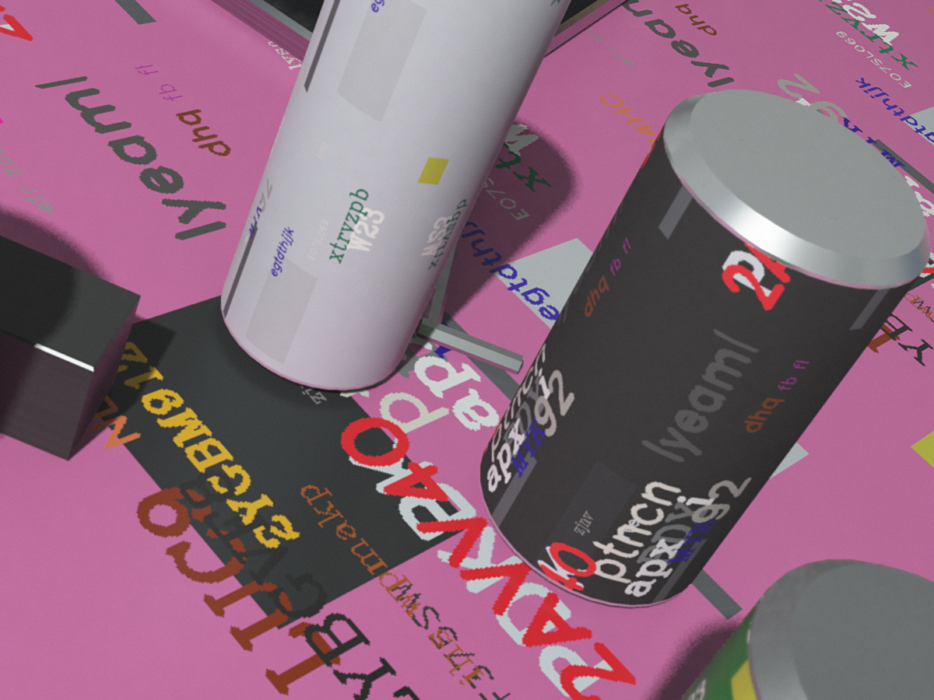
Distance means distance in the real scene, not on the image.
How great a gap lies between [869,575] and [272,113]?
1.036 ft

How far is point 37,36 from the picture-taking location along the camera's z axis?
483 mm

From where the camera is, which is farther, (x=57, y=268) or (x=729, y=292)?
(x=57, y=268)

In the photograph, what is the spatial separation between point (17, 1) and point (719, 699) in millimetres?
364

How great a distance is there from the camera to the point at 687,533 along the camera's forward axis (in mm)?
375

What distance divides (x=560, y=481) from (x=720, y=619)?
2.70 inches

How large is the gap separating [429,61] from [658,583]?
0.470ft

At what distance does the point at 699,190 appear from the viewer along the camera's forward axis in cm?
32.4

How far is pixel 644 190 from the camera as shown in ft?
1.119

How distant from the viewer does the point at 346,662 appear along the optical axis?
1.159 feet

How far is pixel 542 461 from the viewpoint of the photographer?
37.7 centimetres

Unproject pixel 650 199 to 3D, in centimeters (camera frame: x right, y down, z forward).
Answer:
(4.0, -3.3, 33.8)

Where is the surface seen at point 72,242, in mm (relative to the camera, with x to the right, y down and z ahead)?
(-108, -30, 421)

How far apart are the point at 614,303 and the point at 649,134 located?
24.3 cm

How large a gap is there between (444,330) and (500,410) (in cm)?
2.9

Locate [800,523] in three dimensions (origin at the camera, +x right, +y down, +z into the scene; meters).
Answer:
(0.097, 0.051, 0.448)

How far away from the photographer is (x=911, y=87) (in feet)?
2.286

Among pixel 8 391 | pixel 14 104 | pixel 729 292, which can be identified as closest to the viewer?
pixel 729 292

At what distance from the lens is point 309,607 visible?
0.361 m

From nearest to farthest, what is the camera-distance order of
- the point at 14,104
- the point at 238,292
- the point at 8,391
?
the point at 8,391, the point at 238,292, the point at 14,104

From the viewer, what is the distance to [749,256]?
32.0 centimetres

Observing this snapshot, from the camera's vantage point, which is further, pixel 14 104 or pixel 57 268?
pixel 14 104

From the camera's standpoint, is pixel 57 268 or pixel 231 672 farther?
pixel 57 268
